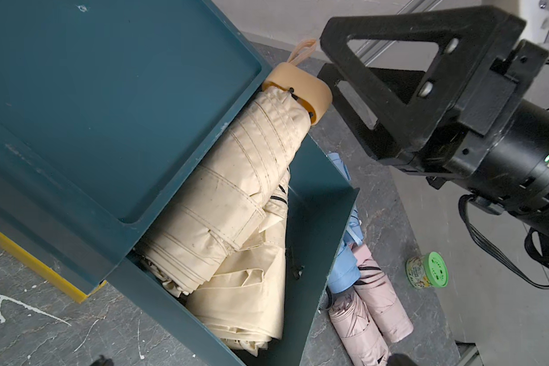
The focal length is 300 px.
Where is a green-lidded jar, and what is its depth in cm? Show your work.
Pixel: (426, 271)
Edges: (408, 278), (446, 267)
Size in pixels = sqrt((446 - 408)^2 + (278 - 267)^2) = 40 px
True size ≈ 8.2 cm
Depth = focal length * true size / size in pixels = 300 * 8.2 / 40 = 61.5 cm
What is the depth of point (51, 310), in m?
0.299
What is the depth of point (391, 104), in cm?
14.9
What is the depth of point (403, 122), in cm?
14.6
